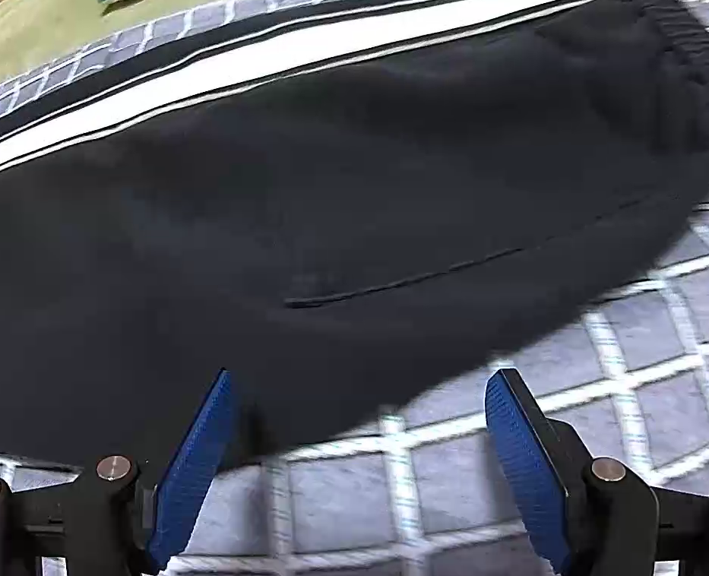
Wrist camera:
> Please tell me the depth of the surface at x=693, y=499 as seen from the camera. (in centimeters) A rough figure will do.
I'd estimate 7 centimeters.
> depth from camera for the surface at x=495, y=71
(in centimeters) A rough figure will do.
Estimated at 22 centimeters.
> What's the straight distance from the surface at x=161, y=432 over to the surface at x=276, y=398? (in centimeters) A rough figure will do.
Close to 6 centimeters.
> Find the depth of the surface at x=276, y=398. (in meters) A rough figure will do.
Around 0.15 meters.
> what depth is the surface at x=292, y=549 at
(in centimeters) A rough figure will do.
That's 13 centimeters.
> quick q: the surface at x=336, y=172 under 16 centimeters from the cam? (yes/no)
no
